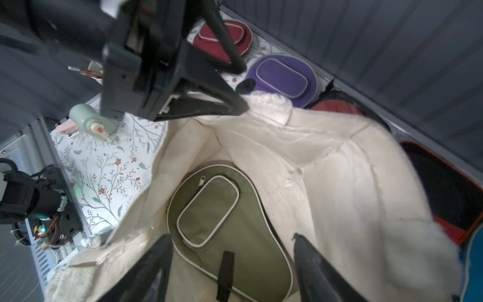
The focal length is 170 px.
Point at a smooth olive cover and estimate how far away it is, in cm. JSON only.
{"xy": [208, 209], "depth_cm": 35.1}
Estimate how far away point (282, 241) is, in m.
0.307
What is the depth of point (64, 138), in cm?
50.9
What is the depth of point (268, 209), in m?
0.316
